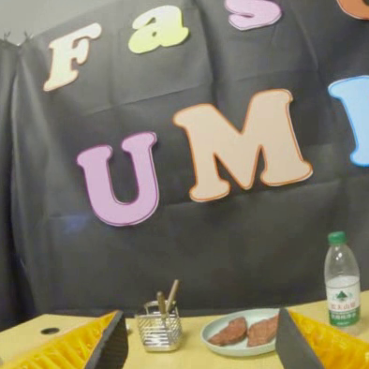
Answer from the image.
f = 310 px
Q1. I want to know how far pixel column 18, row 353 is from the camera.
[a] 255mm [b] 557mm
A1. [b]

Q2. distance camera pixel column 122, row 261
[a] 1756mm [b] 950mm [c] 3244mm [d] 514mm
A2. [b]

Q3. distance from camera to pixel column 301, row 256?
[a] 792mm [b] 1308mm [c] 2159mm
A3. [a]

